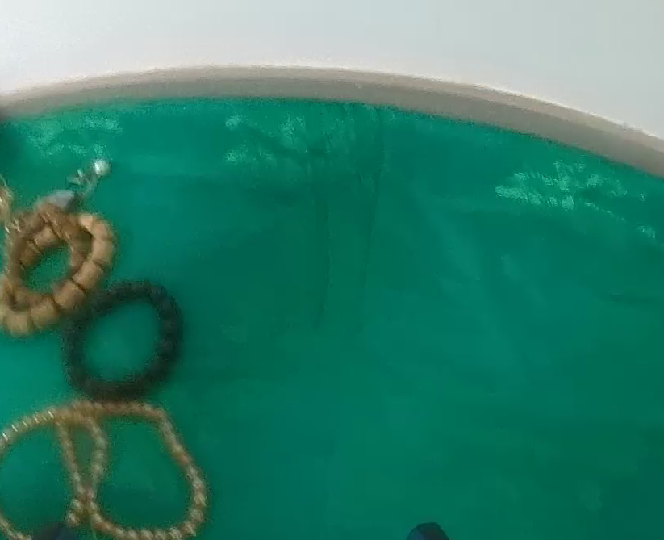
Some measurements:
[request] What's the camera's distance to the spot at [214, 313]? Tell me briefly.
[reply] In camera coordinates, the spot at [214, 313] has a depth of 10.2 in.
[request] So is the spot at [273, 94] further from the camera than 9 in, would you say?
[reply] yep
[request] How far from the camera would you say the spot at [323, 372] is? Tell me briefly.
[reply] The z-distance from the camera to the spot at [323, 372] is 9.4 in.
[request] what is distance of the spot at [138, 499] to the camera
Tell me briefly.
[reply] Seen from the camera, the spot at [138, 499] lies at a depth of 7.8 in.
[request] i need the depth for the spot at [619, 462]
Tell me briefly.
[reply] The distance from the camera to the spot at [619, 462] is 8.2 in.
[request] I'd like the distance from the camera to the spot at [63, 182]. Tell me briefly.
[reply] From where the picture was taken, the spot at [63, 182] is about 13.3 in away.
